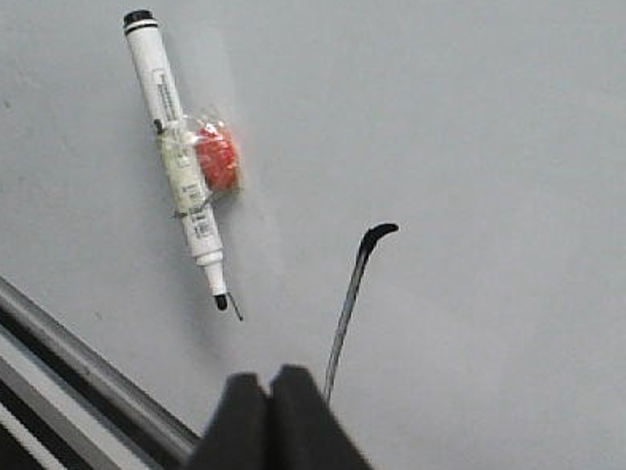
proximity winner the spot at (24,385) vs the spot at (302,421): the spot at (302,421)
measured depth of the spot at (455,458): 297 millimeters
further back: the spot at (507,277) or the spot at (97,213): the spot at (97,213)
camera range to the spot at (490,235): 268 millimeters
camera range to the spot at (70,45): 408 millimeters
